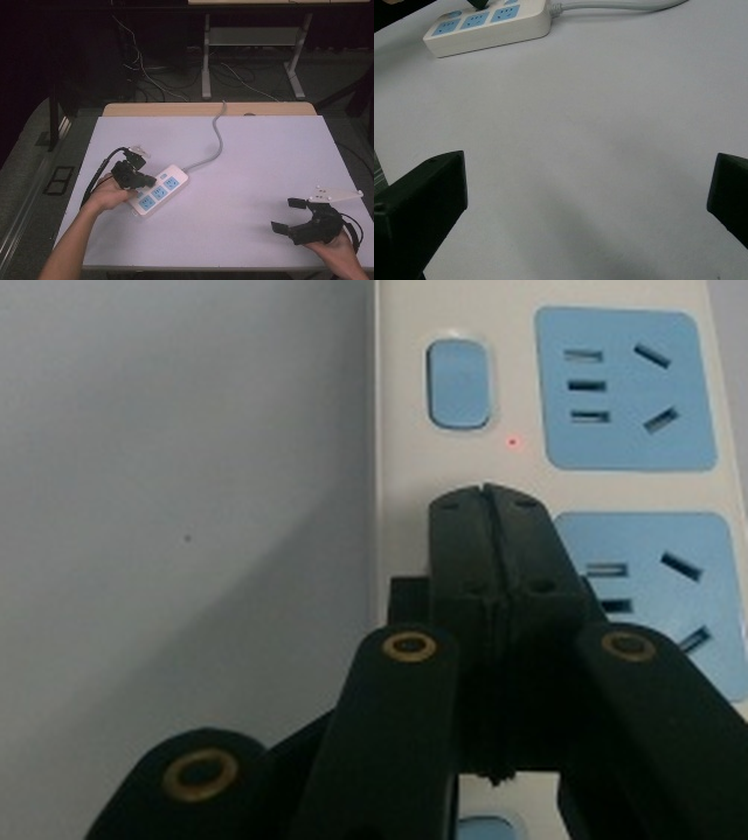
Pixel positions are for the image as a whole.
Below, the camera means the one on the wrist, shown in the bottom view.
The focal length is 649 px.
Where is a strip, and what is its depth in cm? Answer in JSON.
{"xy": [568, 335], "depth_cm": 12.9}
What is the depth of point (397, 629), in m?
0.076
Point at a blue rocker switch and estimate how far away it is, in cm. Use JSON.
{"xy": [457, 380], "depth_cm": 12.4}
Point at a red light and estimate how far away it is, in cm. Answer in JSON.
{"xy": [514, 442], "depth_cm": 12.2}
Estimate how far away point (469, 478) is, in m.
0.120
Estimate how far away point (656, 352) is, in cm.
13.1
